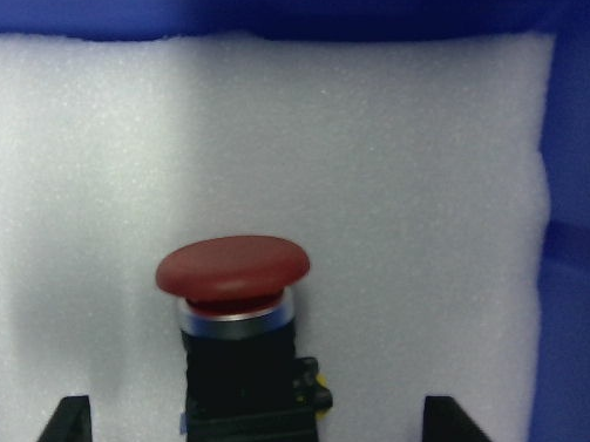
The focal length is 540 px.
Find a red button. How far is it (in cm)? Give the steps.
Pixel: (244, 267)
Opposite edges: (157, 281), (307, 258)
Size in pixels = √((307 - 157)² + (281 - 258)²) = 152 px
Real size ≈ 3.7 cm
Distance = focal length · real size / size in pixels = 540 · 3.7 / 152 = 13.1 cm
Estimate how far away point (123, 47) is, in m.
0.150
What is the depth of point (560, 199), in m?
0.148
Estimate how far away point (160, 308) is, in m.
0.161
